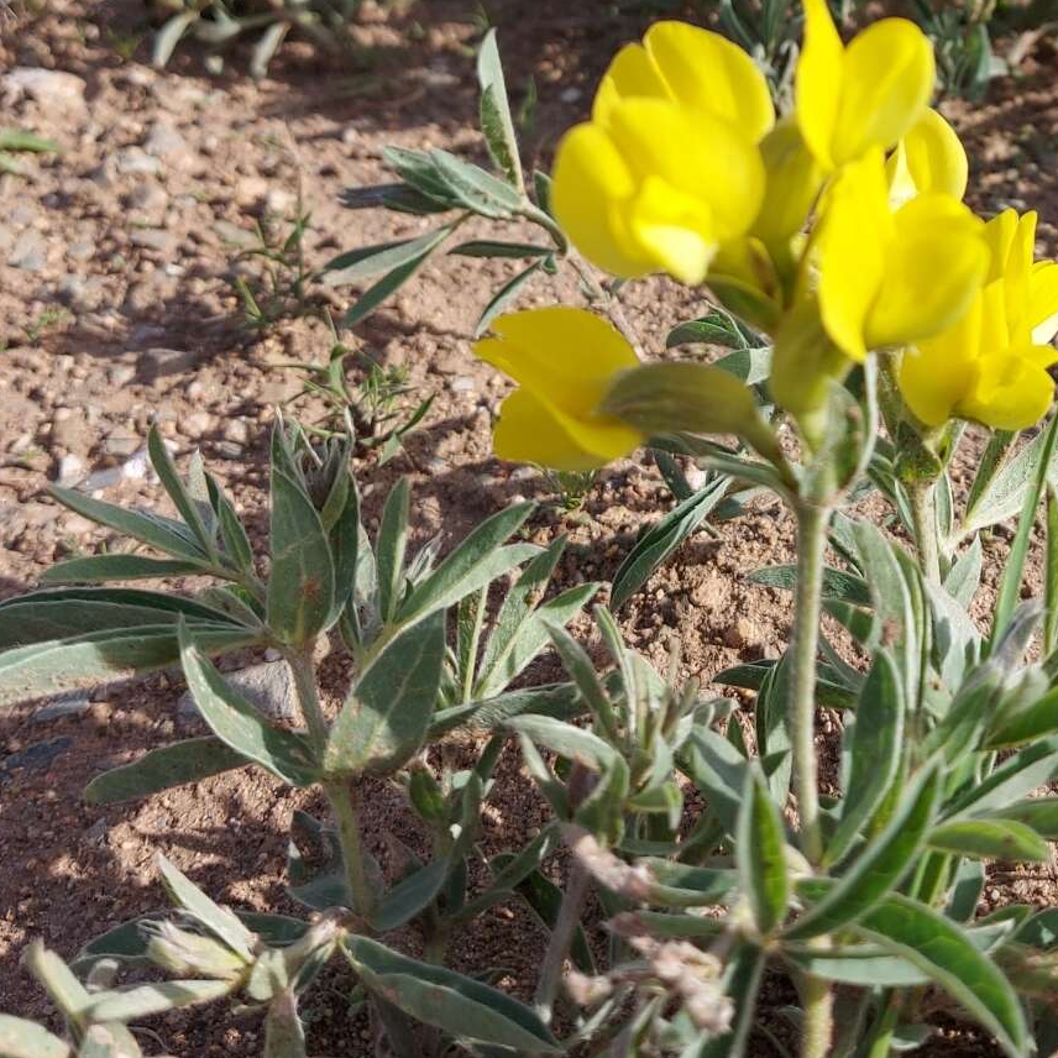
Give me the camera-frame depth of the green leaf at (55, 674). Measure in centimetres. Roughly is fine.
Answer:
Roughly 30 centimetres.
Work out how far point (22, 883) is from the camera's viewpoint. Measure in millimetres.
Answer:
Roughly 343 millimetres.
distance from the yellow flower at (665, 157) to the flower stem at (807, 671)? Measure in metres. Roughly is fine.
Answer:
Roughly 0.06 metres.
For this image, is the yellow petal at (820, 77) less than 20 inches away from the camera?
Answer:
Yes.
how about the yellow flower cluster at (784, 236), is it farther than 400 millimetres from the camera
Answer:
No.
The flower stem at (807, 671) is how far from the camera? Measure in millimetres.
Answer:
Roughly 256 millimetres.
